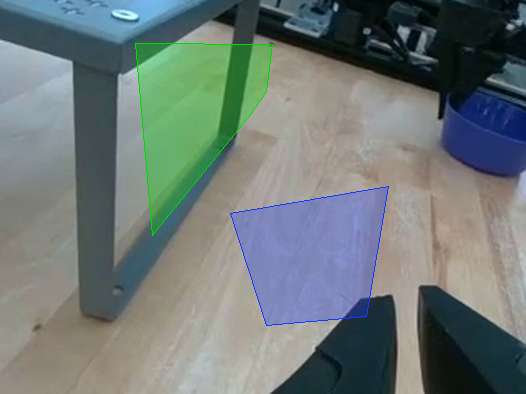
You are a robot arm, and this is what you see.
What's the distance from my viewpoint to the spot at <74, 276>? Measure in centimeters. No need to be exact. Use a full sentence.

The camera is separated from the spot at <74, 276> by 28 centimetres.

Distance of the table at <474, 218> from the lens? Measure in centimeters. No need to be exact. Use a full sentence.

The table at <474, 218> sits 41 centimetres from the camera.

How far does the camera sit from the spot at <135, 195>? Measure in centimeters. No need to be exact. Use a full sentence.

The depth of the spot at <135, 195> is 35 centimetres.

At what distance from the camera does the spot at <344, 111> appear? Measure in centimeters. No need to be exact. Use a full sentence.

The spot at <344, 111> has a depth from the camera of 55 centimetres.

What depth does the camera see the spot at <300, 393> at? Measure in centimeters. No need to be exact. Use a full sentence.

The spot at <300, 393> sits 6 centimetres from the camera.

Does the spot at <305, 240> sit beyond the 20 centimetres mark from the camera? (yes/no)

yes

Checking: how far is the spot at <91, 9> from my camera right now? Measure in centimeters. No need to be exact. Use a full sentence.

The spot at <91, 9> has a depth from the camera of 20 centimetres.

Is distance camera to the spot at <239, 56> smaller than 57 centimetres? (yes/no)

yes

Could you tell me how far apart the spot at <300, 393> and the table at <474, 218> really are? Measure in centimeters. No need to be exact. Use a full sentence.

As the crow flies, the spot at <300, 393> to the table at <474, 218> is 40 centimetres.

